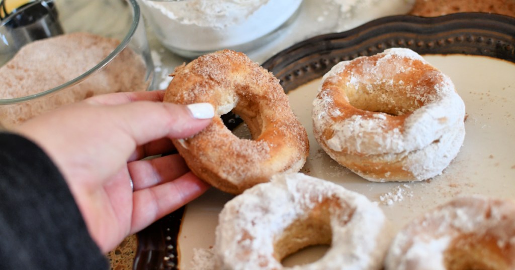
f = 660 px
Let me know whether the round donut ring at (x=389, y=117) exceeds 2 inches in width.
Yes
